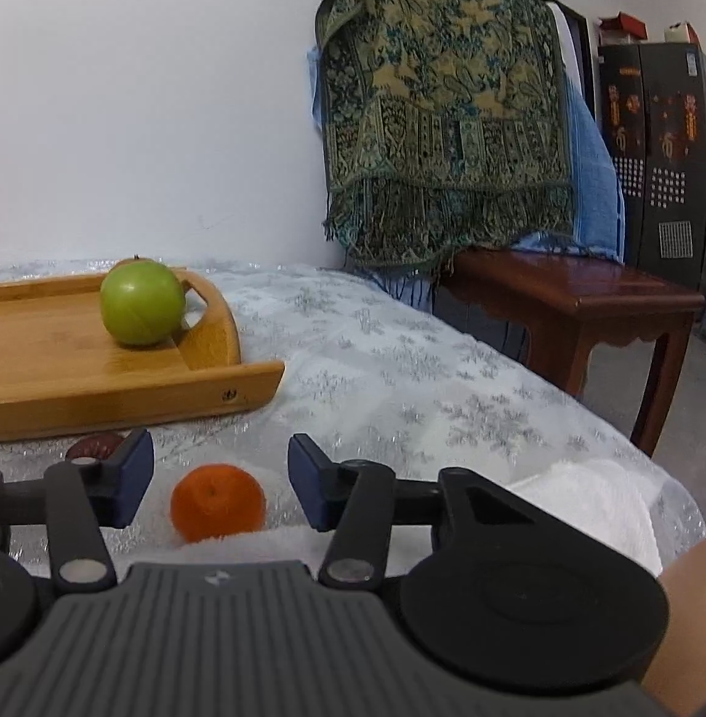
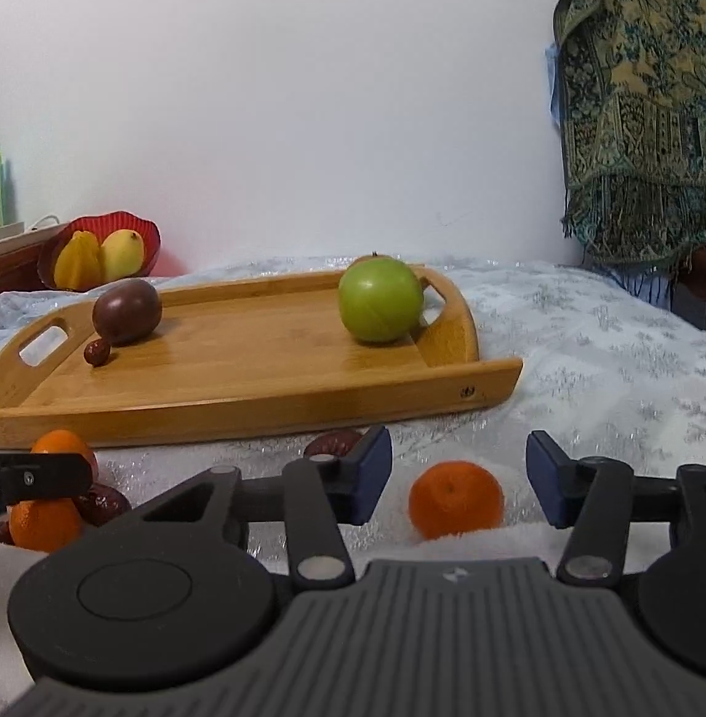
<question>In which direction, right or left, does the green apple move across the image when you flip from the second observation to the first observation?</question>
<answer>left</answer>
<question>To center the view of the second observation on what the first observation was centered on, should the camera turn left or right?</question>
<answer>right</answer>
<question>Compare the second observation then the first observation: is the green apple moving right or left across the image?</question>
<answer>left</answer>
